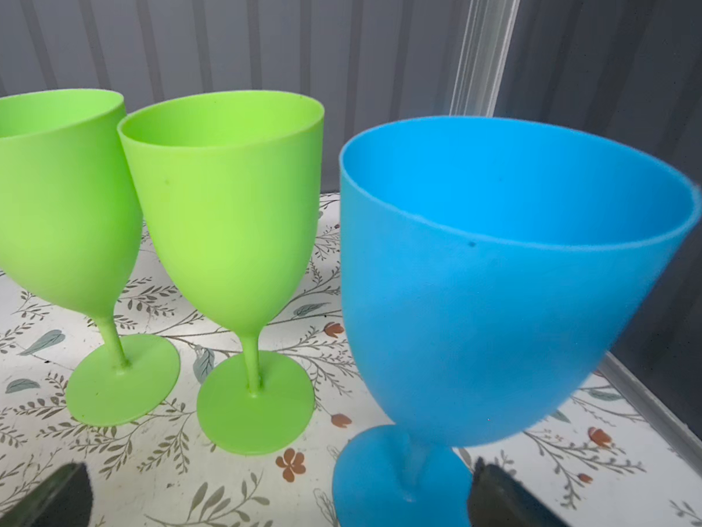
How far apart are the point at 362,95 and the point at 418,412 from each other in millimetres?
429

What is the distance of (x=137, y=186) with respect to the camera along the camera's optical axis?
0.14m

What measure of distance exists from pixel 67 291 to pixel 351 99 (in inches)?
15.49

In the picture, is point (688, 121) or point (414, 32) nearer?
point (688, 121)

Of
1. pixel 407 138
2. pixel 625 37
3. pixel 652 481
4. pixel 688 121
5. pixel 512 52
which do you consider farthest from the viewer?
pixel 512 52

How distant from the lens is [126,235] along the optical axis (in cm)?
17.9

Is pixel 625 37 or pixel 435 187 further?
pixel 625 37

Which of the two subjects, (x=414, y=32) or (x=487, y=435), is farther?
(x=414, y=32)

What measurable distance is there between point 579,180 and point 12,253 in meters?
0.22

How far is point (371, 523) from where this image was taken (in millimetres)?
191

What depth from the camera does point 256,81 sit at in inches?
17.40

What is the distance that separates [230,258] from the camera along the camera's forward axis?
0.477 ft

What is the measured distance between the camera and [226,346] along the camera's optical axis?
0.902 feet

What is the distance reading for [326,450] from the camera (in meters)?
0.22

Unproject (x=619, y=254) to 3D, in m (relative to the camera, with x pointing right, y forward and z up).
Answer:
(0.049, 0.083, 0.002)

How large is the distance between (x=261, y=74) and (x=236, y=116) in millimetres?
287

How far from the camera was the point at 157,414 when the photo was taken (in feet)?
0.74

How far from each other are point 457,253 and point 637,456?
225mm

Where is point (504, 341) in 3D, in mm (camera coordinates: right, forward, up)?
(33, 95, -16)

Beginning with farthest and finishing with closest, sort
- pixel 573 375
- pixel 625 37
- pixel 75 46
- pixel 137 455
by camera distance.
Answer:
pixel 75 46 > pixel 625 37 > pixel 137 455 > pixel 573 375

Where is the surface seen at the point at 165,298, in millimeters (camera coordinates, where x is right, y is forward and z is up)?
(-159, 309, -27)

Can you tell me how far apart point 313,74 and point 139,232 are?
0.33 m

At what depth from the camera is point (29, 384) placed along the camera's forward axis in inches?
9.03
